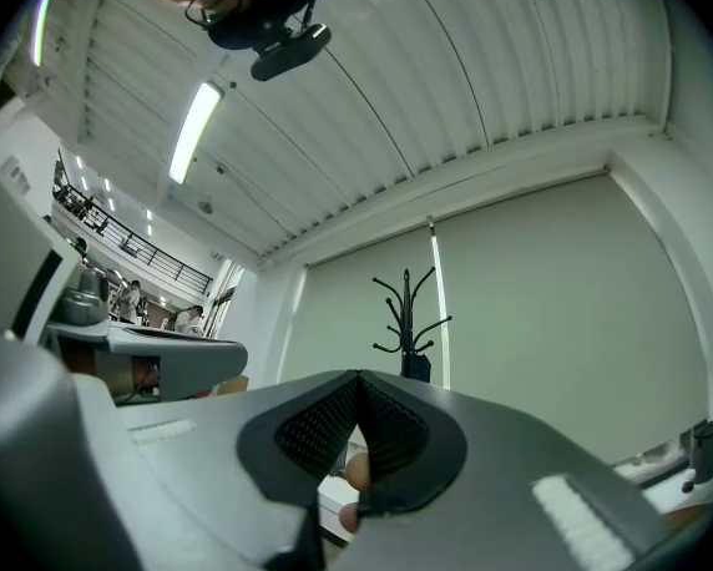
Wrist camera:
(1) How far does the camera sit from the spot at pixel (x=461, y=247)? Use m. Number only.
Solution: 1.27
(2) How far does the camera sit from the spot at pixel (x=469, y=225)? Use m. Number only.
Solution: 1.30
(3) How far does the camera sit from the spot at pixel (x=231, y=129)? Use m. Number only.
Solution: 1.14
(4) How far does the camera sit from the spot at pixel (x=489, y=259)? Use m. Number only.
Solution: 1.10
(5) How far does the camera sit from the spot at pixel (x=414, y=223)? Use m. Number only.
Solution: 1.58
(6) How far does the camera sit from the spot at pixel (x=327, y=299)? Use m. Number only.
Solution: 1.94
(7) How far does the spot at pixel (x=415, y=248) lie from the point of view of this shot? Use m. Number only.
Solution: 1.52
